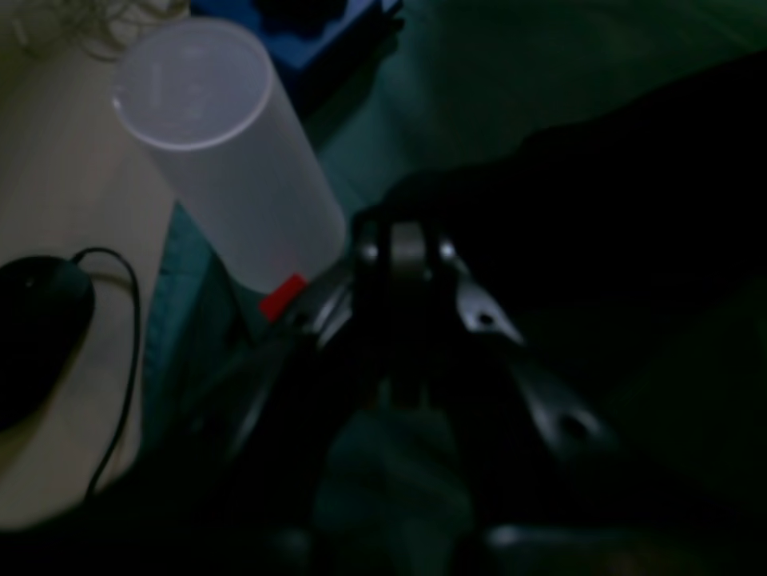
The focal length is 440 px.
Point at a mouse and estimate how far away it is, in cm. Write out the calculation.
Pixel: (8, 335)
Opposite edges: (17, 422), (82, 250)
Apparent size = √((82 - 17)² + (422 - 250)²) = 184 px
Actual size ≈ 10.7 cm
Depth = focal length × actual size / apparent size = 440 × 10.7 / 184 = 25.6 cm
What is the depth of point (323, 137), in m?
0.315
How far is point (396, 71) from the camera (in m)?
0.329
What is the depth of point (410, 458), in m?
0.242
